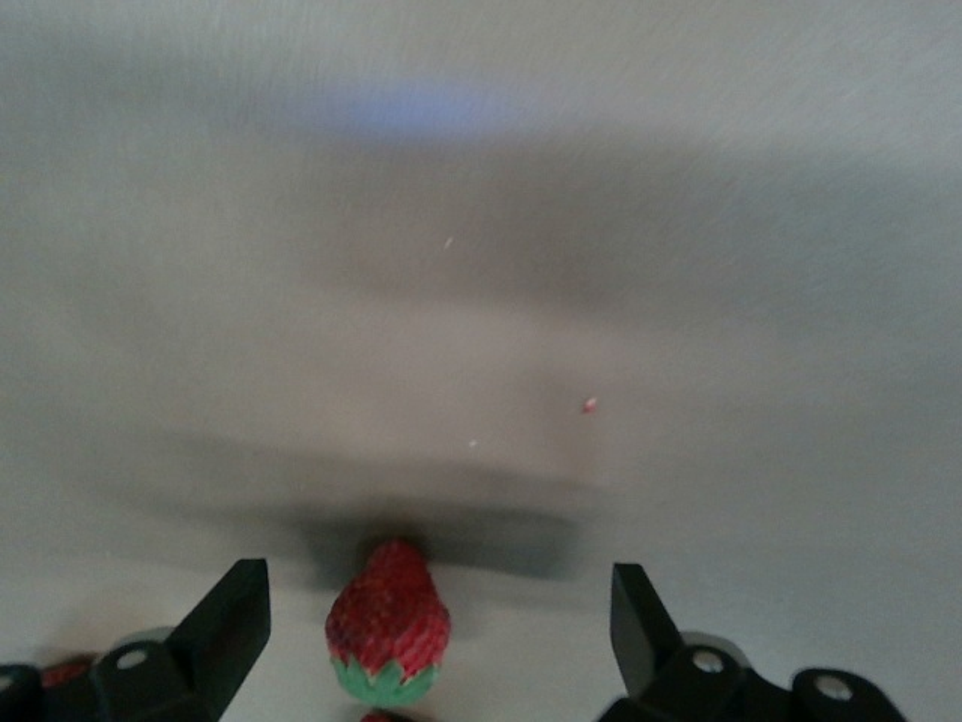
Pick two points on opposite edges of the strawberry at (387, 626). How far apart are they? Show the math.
Actual size ≈ 3.1 cm
Endpoints: (329, 653), (443, 601)
Apparent size = √((443 − 329)² + (653 − 601)²) = 125 px
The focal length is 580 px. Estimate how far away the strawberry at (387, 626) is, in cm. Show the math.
Depth = focal length × actual size / apparent size = 580 × 3.1 / 125 = 14.4 cm
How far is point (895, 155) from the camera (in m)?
0.118
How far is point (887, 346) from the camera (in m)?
0.135
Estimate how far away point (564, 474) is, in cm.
15.1
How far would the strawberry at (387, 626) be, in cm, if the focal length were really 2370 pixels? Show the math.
Depth = focal length × actual size / apparent size = 2370 × 3.1 / 125 = 58.8 cm
